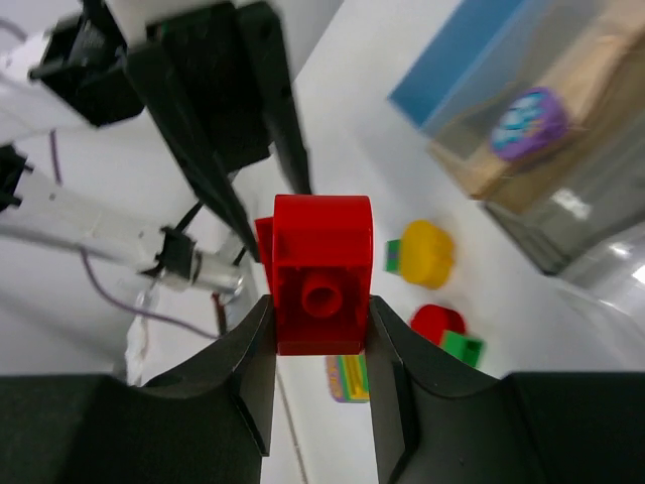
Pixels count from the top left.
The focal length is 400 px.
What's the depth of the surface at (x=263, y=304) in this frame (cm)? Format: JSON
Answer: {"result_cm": 13.2}
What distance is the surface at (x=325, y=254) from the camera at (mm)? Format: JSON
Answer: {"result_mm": 122}
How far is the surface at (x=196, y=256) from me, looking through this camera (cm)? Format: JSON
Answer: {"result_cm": 64.9}
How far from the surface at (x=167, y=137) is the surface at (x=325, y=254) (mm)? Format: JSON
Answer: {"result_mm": 132}
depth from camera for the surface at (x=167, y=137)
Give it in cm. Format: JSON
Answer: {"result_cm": 20.5}
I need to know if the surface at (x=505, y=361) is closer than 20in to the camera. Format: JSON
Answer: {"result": true}
